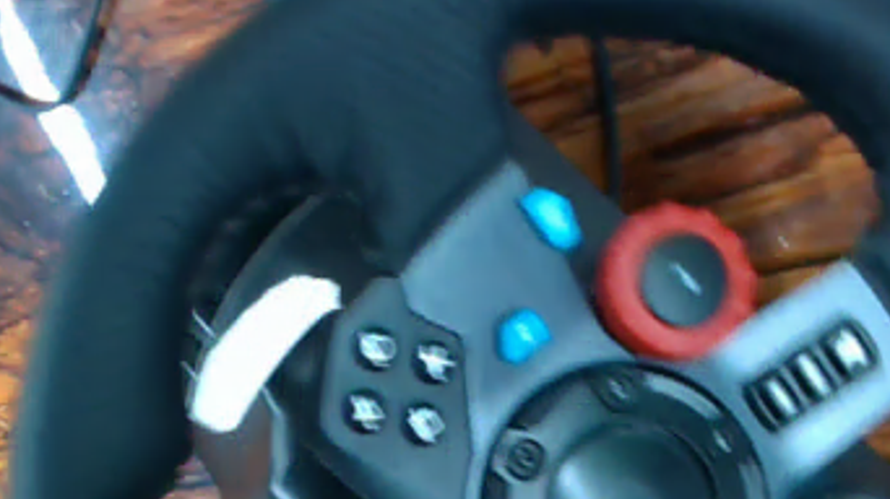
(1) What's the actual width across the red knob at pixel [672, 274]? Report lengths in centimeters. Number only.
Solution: 3.2
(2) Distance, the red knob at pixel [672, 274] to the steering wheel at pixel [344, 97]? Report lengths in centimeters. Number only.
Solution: 8.0
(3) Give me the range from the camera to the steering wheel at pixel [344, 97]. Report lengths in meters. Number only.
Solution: 0.253
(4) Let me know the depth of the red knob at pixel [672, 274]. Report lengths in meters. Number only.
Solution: 0.249
